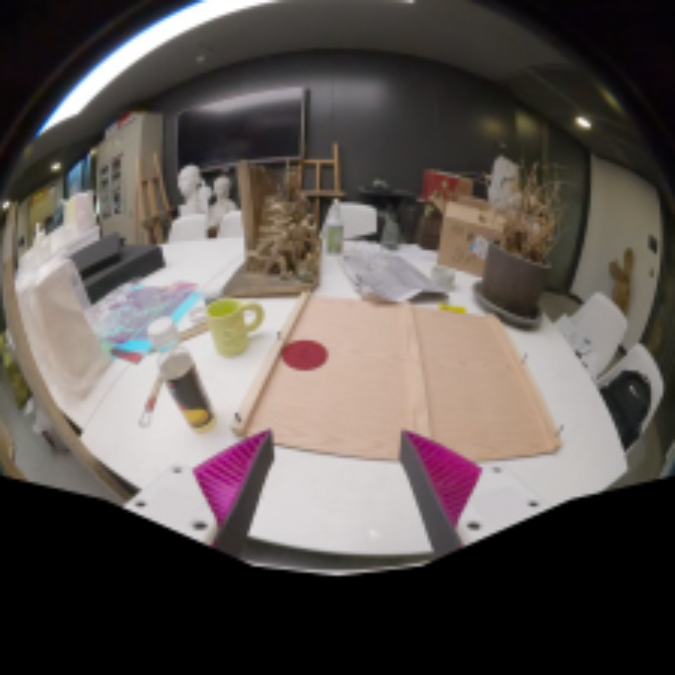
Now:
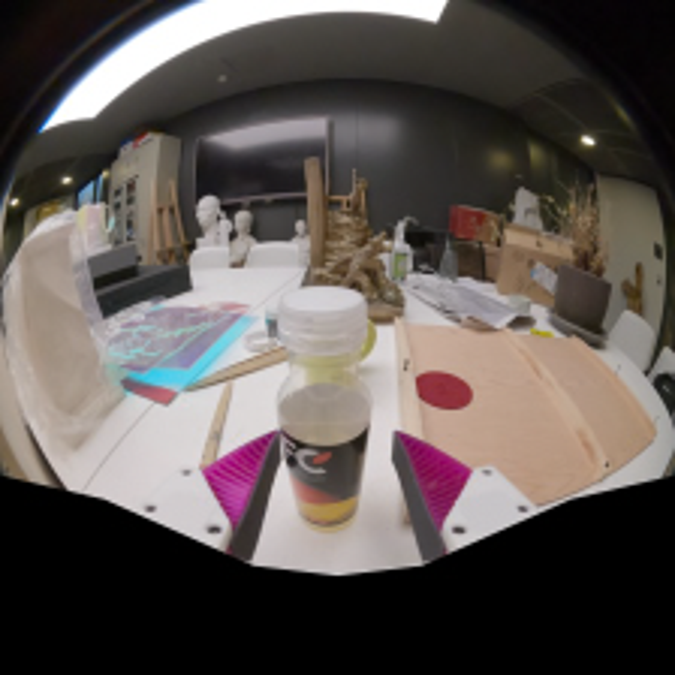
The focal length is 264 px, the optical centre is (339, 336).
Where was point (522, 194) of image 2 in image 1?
[501, 163]
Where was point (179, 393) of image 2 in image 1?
[144, 355]
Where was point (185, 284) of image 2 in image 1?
[158, 264]
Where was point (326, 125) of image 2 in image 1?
[303, 93]
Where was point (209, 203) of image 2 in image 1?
[190, 173]
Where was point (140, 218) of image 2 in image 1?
[126, 192]
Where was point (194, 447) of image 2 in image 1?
[148, 387]
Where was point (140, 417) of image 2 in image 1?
[121, 373]
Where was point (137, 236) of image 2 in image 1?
[124, 209]
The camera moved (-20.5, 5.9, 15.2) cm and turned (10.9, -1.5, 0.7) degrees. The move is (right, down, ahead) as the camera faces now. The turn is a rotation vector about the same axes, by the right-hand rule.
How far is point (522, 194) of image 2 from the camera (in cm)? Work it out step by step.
Same point in image 1: (501, 163)
Lens distortion: too large to triangulate
Estimated depth ≈ 170.1 cm
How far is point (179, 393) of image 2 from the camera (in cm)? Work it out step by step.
Same point in image 1: (144, 355)
Lens distortion: too large to triangulate
Estimated depth ≈ 32.9 cm
